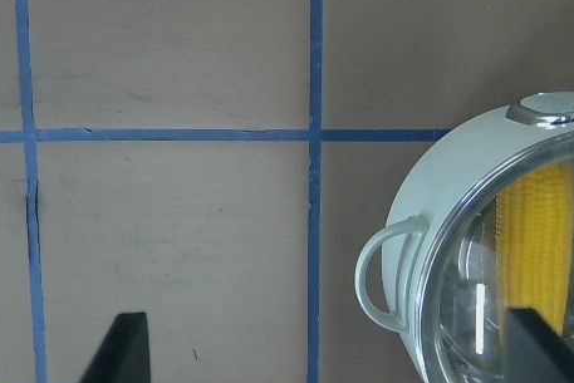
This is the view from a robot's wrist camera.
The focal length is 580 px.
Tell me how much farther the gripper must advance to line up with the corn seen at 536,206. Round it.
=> 23 cm.
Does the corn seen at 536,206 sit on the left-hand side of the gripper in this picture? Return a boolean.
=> False
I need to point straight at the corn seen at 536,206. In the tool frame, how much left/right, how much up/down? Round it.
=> Right: 16 cm; down: 3 cm.
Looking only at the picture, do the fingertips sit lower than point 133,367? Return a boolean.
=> False.
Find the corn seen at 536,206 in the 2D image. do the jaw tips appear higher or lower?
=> Lower.
